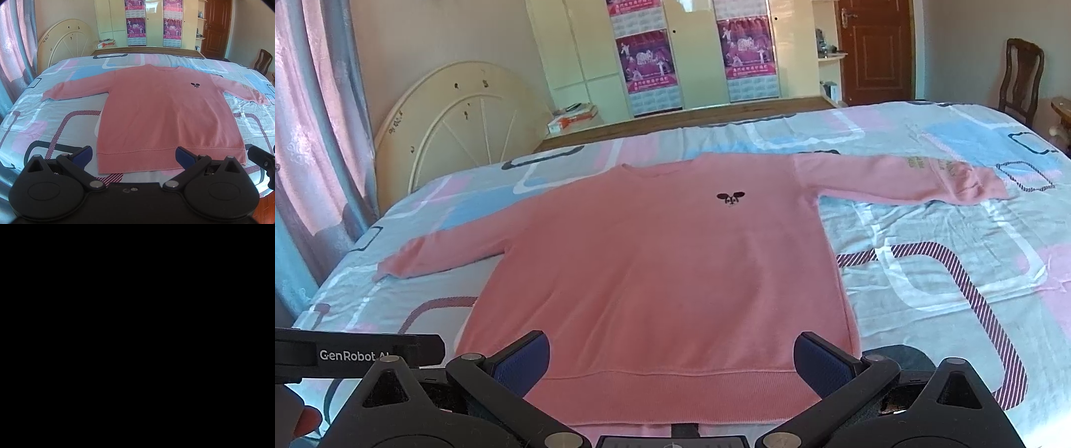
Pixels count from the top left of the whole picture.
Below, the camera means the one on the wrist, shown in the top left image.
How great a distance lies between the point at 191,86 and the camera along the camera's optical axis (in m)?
0.503

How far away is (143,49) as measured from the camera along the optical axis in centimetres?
197.1

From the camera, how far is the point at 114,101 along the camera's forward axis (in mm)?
451

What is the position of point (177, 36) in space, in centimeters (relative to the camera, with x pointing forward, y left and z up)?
(223.2, -91.6, 169.5)

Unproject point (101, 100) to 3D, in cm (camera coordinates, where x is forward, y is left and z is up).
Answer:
(47.0, 12.4, 5.7)

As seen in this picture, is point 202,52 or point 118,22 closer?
point 118,22

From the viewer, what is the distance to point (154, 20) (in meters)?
2.038

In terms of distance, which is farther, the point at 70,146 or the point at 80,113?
the point at 80,113

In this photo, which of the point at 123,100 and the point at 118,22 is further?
the point at 118,22

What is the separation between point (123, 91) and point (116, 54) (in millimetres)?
491

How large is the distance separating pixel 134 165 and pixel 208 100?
363 millimetres

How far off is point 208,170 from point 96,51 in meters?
2.442

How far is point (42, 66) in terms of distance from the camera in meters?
0.913

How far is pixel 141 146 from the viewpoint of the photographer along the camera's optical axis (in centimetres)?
32.3

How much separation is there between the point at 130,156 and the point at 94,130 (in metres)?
0.141

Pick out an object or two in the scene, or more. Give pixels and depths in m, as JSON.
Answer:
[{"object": "pink sweater", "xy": [165, 117], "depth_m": 0.382}, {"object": "patterned bedsheet", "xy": [52, 120], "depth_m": 0.407}]

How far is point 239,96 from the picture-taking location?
44.1cm

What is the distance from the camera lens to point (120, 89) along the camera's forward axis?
19.94 inches
